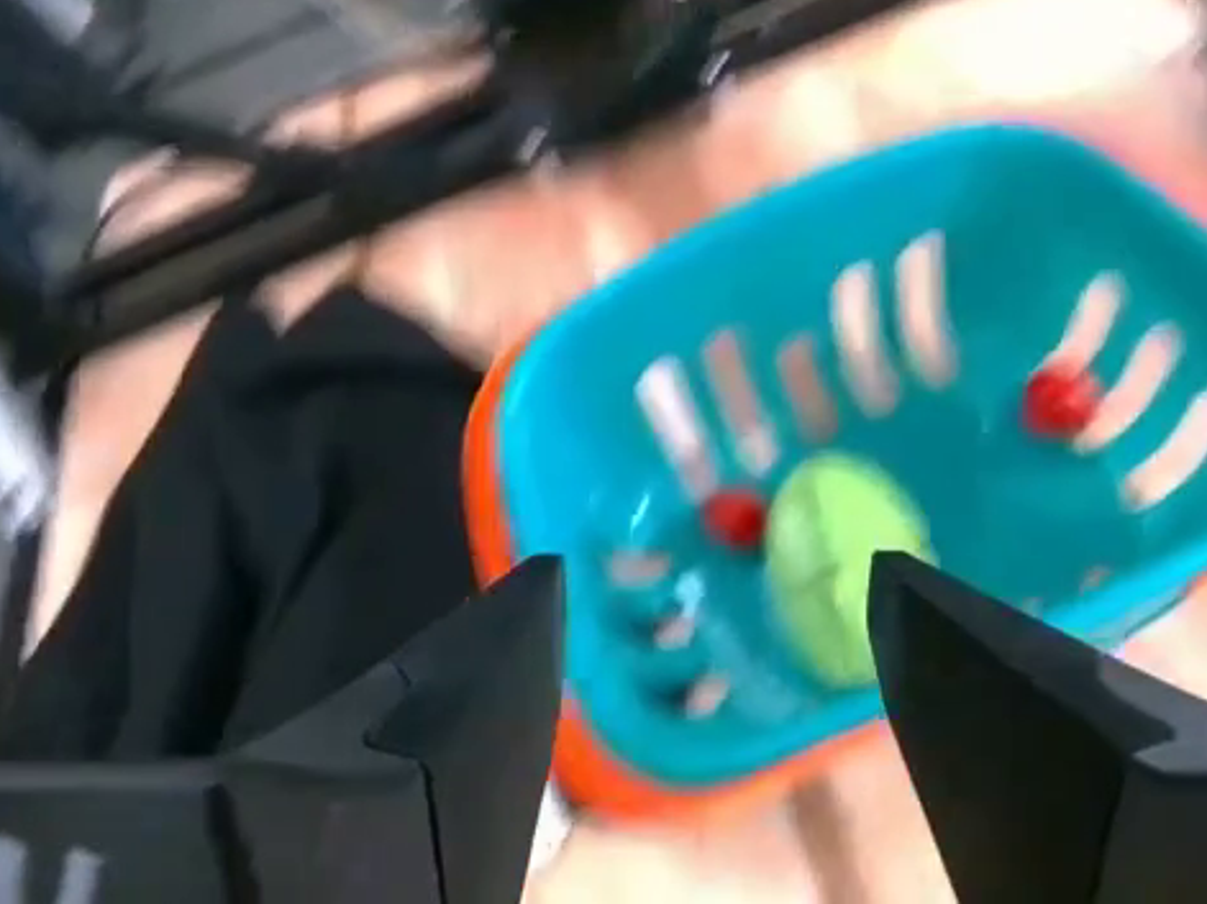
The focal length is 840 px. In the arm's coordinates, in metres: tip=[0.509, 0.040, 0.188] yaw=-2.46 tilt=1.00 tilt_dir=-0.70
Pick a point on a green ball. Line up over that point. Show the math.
Green ball: pixel (846, 516)
Where the gripper would land: (822, 763)
Offset right in the picture ≈ 0.012 m
Offset up in the picture ≈ 0.089 m
Picture right, in the arm's axes = (cos(yaw), sin(yaw)) = (cos(-2.46), sin(-2.46)) = (-0.777, -0.630)
Picture up, in the arm's axes = (-sin(yaw), cos(yaw)) = (0.630, -0.777)
Move = offset right × picture right + offset up × picture up = 0.012 × (-0.777, -0.630) + 0.089 × (0.630, -0.777) = (0.047, -0.077) m
Target = tip + move = (0.509, 0.040) + (0.047, -0.077) = (0.556, -0.037) m
Length of the move = √(0.047² + (-0.077)²) = 0.090 m
Lined up already (within 0.02 m)? 0.090 ≥ 0.02, so no
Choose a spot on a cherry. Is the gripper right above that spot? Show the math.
Cherry: pixel (1062, 390)
Where the gripper would land: (822, 763)
Offset right in the picture ≈ 0.094 m
Offset up in the picture ≈ 0.139 m
Picture right, in the arm's axes = (cos(yaw), sin(yaw)) = (cos(-2.46), sin(-2.46)) = (-0.777, -0.630)
Picture up, in the arm's axes = (-sin(yaw), cos(yaw)) = (0.630, -0.777)
Move = offset right × picture right + offset up × picture up = 0.094 × (-0.777, -0.630) + 0.139 × (0.630, -0.777) = (0.015, -0.167) m
Target = tip + move = (0.509, 0.040) + (0.015, -0.167) = (0.524, -0.127) m
Length of the move = √(0.015² + (-0.167)²) = 0.168 m
Lined up (within 0.02 m)? 0.168 ≥ 0.02, so no
